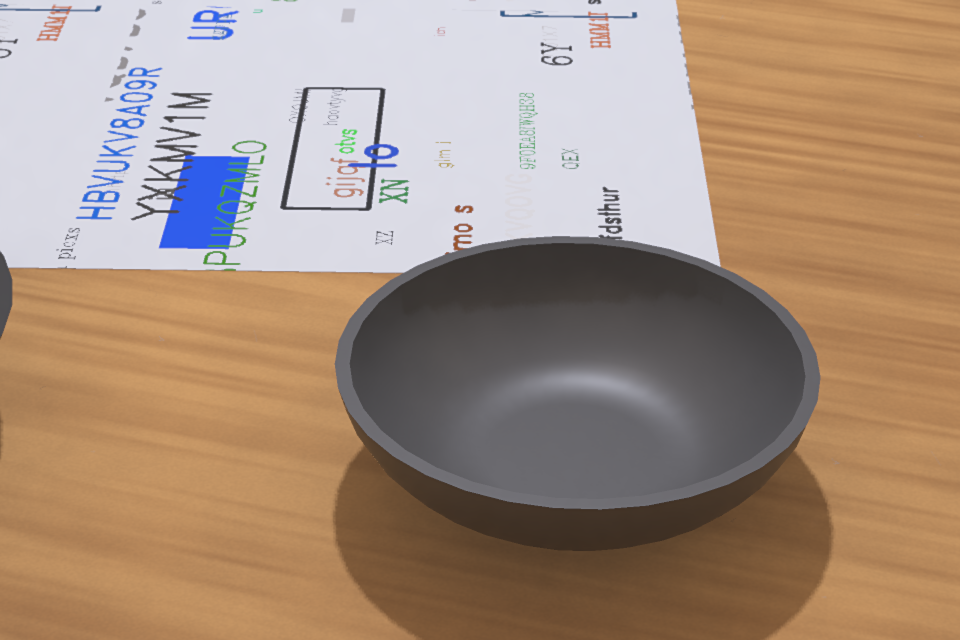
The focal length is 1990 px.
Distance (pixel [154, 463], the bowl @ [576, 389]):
92 mm.
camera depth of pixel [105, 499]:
408 mm.
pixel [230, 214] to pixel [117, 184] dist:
34 mm.
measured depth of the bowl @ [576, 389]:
435 mm.
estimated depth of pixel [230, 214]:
506 mm.
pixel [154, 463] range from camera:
419 mm.
